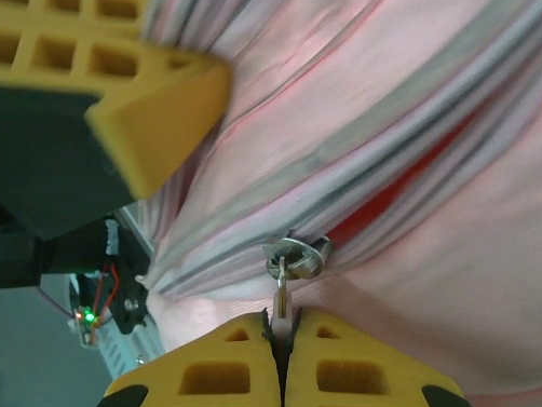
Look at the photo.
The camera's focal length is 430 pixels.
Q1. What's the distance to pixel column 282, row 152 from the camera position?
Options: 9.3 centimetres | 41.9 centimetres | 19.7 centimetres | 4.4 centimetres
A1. 9.3 centimetres

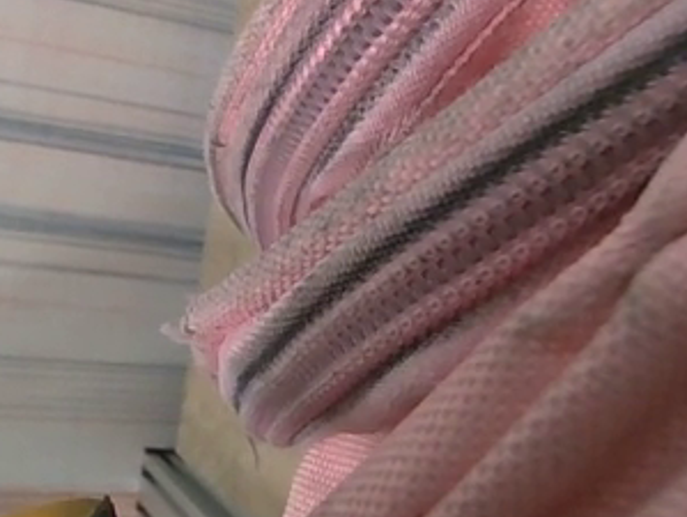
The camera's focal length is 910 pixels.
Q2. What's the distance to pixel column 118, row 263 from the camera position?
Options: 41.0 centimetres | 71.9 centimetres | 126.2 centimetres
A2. 71.9 centimetres

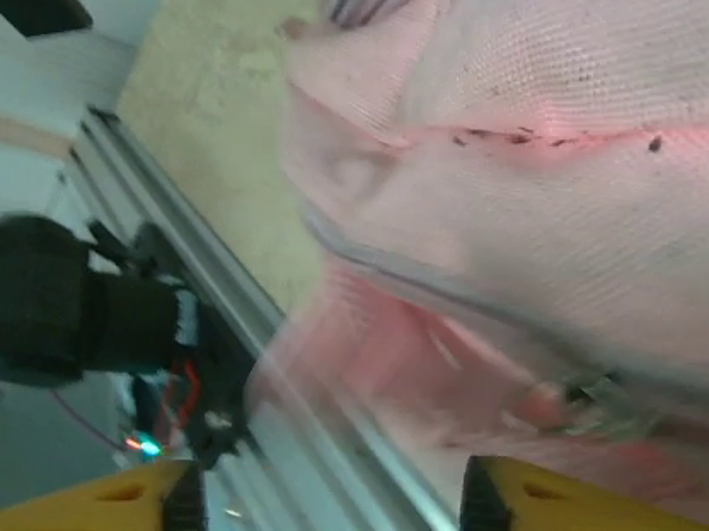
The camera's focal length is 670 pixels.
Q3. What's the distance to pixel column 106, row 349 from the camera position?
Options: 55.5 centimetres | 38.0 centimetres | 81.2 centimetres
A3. 38.0 centimetres

